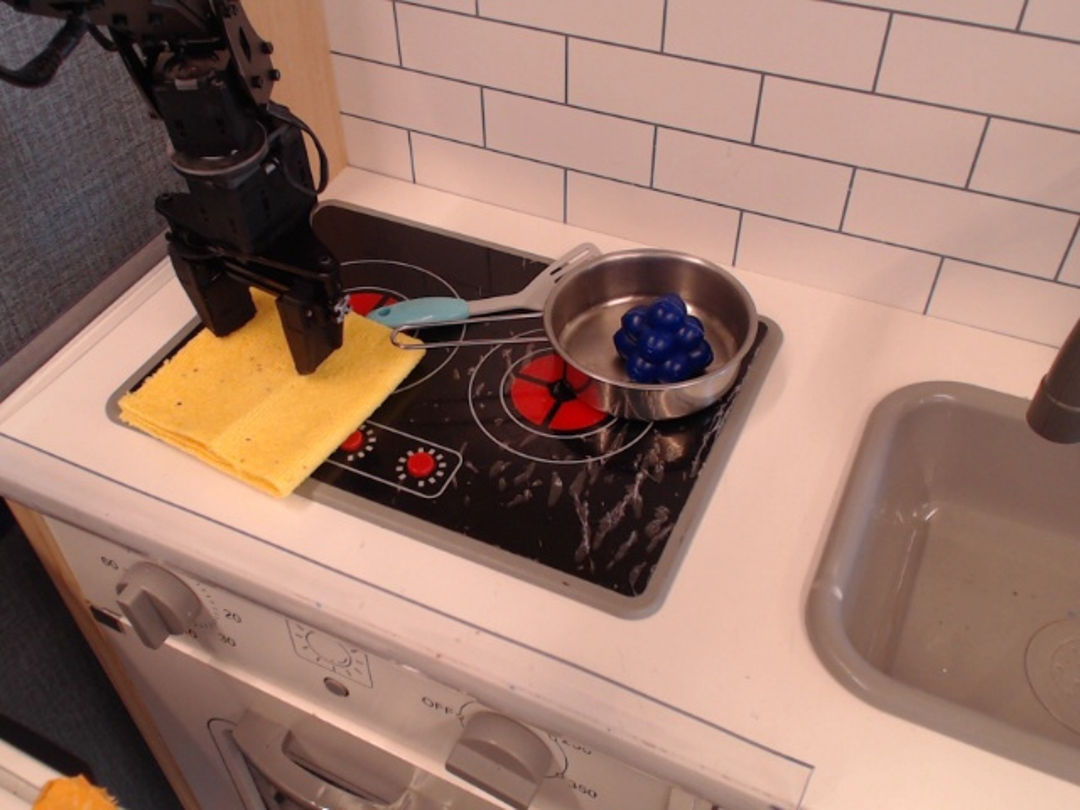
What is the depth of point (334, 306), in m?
0.447
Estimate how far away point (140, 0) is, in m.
0.327
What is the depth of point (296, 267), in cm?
43.6
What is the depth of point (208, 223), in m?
0.442
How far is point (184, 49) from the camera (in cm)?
40.3
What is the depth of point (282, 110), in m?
0.437
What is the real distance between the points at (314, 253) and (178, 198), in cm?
8.1
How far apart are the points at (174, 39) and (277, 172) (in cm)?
7.6
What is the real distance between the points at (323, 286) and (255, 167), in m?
0.056
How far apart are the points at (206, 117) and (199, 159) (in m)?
0.020
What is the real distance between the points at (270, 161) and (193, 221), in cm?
5.4
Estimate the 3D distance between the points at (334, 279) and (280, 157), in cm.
5.5
